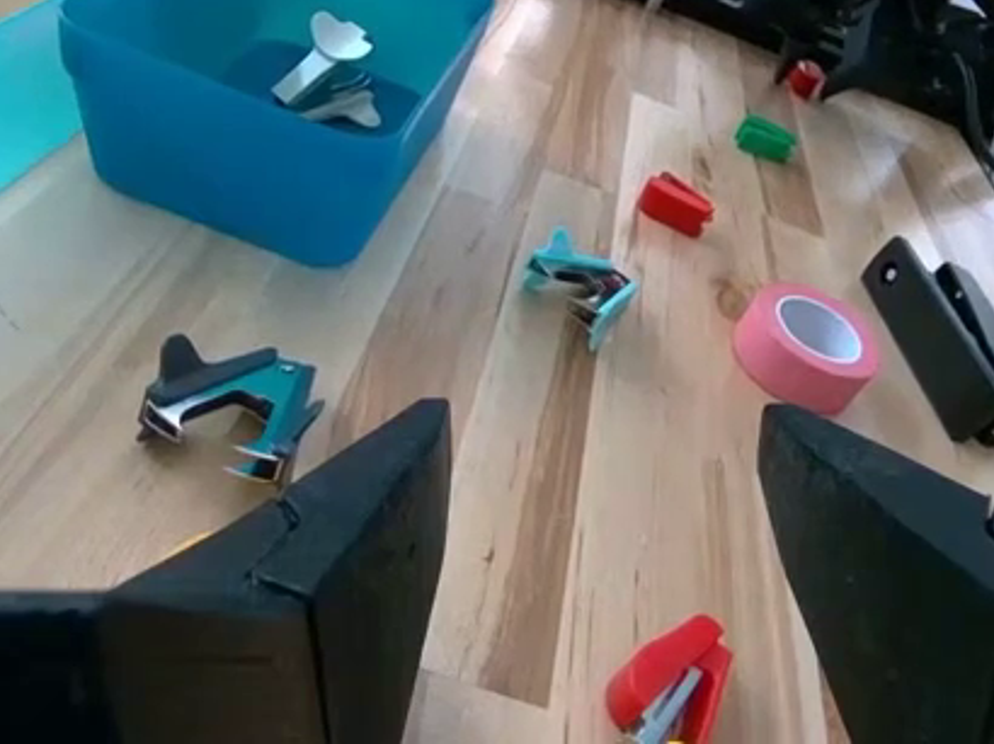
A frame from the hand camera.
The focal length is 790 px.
Query: Would cropping away the left half of this picture keep the pink tape in view? Return JSON.
Result: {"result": "yes"}
Query: In OpenGL-style texture coordinates with v = 0 at the bottom of the image, which has the greater v, the pink tape or the red stapler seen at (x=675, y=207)? Return JSON.
Result: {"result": "the red stapler"}
